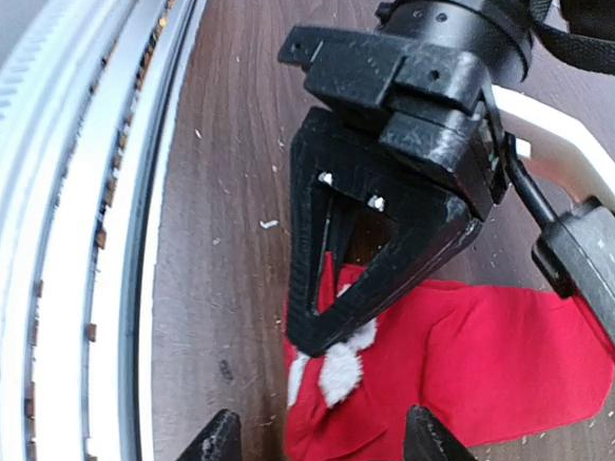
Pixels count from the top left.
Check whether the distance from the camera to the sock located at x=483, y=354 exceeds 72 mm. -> yes
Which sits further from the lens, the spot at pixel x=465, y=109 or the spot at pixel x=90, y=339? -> the spot at pixel x=90, y=339
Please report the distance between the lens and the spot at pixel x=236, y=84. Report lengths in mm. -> 206 mm
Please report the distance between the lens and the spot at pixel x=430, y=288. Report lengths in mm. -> 161 mm
